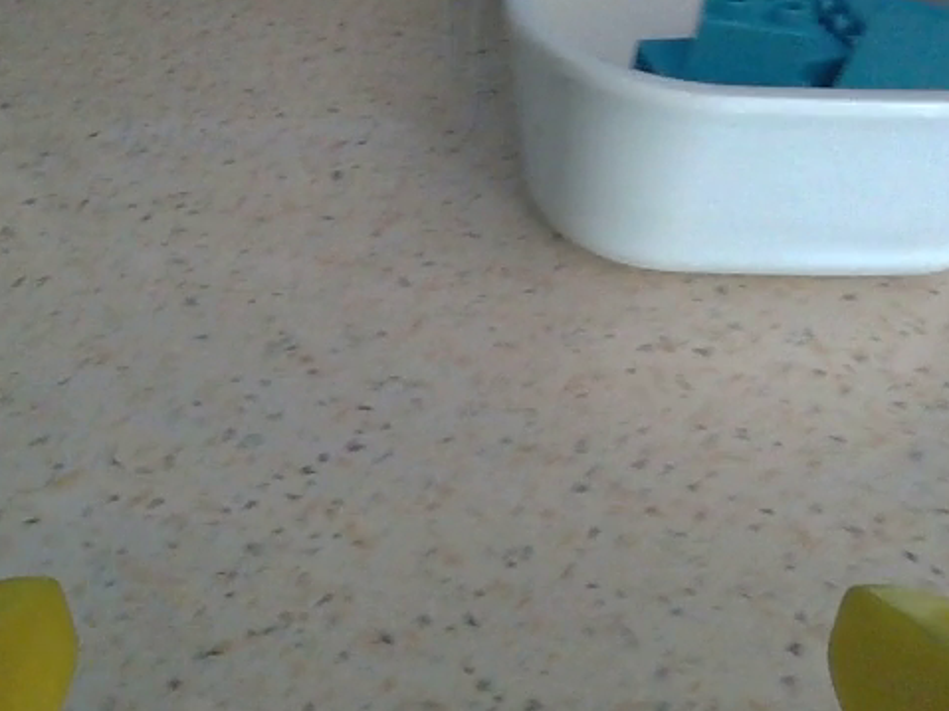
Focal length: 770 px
**Question:** So is the blue brick at pixel (761,36) left of the fingers, or right of them?
**Answer:** right

**Question:** Guess how far the blue brick at pixel (761,36) is from the lens. Use metres.
**Answer:** 0.219 m

**Question:** In the wrist-mounted camera's frame, is an up or a down shift needed to point at the blue brick at pixel (761,36)?
**Answer:** up

